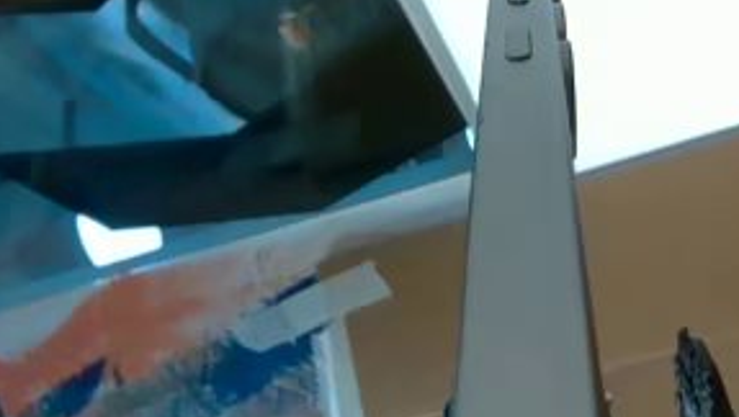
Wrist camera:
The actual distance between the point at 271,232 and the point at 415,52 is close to 34.3 cm.
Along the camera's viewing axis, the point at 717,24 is 70.0 cm out.
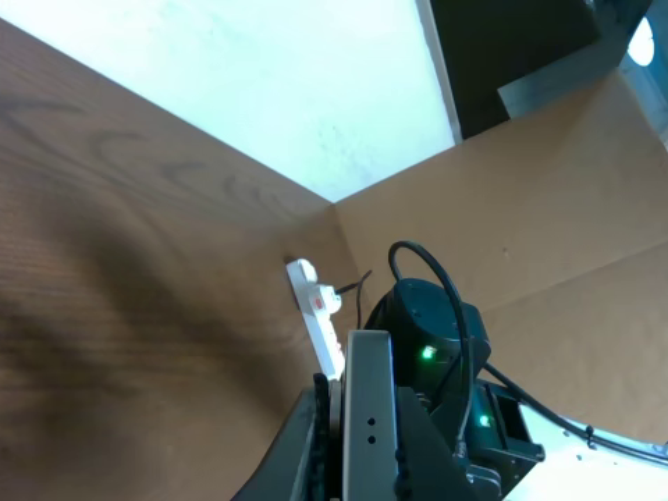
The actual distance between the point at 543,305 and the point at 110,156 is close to 90.6 cm.
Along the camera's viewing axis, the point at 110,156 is 49.4 cm out.
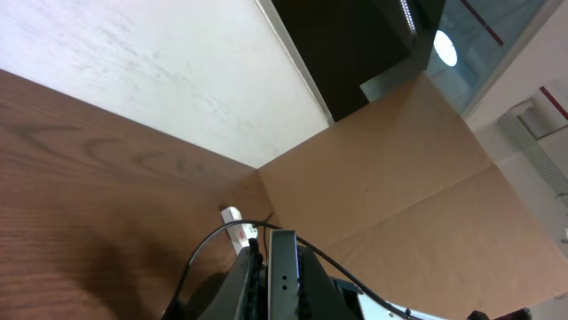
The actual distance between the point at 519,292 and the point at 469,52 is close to 267.4 cm.
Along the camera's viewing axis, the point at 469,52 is 280.2 cm out.
